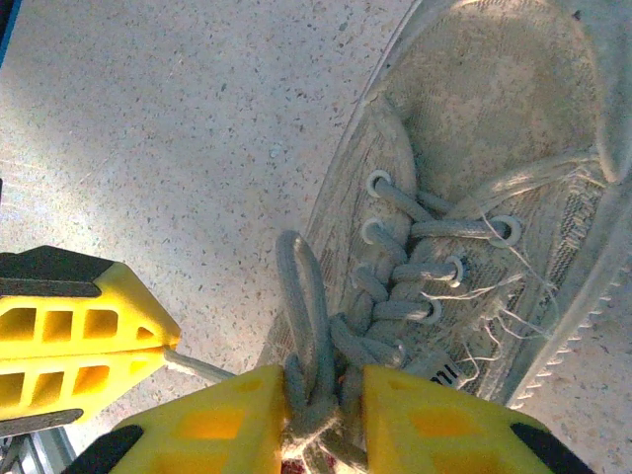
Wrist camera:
Poking the worn beige fabric sneaker so it moves away from the image's vertical centre line: left or right side? left
Suppose the image were accidentally flipped left-to-right. On which side of centre would the worn beige fabric sneaker then be, right or left? left
